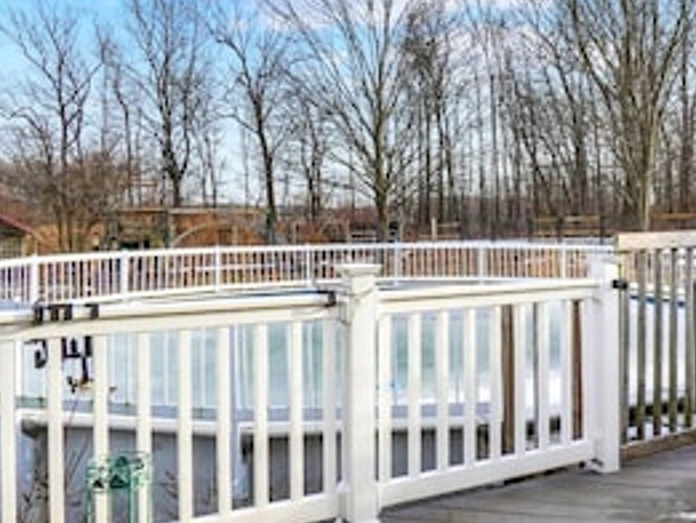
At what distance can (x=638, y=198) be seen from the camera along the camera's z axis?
55.1 ft

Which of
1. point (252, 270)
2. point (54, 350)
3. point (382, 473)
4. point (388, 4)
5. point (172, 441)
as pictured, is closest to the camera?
point (54, 350)

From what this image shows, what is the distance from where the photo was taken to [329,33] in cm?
2155

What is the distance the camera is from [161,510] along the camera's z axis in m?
6.60

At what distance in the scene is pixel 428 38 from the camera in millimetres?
21728

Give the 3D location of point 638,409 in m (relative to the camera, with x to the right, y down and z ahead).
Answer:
(1.45, 0.75, 4.22)

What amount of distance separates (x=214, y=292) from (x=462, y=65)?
13921 mm

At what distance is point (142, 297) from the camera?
1061 centimetres

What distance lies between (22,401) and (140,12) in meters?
18.0

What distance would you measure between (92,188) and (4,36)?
13.1 feet

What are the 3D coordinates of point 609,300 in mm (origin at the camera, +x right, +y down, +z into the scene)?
(1197, 179, 3860)

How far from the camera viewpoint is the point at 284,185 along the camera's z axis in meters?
23.8

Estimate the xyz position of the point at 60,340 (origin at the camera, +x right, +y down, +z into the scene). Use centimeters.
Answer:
(-86, 23, 294)

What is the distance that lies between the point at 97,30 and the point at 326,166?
665cm

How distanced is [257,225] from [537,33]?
8.90 meters

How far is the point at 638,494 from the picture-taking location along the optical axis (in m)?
3.63

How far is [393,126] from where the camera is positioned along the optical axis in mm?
21436

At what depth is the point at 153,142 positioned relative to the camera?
2371 centimetres

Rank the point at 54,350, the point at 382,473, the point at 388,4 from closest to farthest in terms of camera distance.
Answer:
the point at 54,350
the point at 382,473
the point at 388,4

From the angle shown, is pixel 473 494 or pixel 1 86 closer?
pixel 473 494

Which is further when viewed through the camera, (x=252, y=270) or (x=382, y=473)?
(x=252, y=270)

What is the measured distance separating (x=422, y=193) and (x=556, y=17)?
292 inches

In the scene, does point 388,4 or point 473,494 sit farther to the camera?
point 388,4
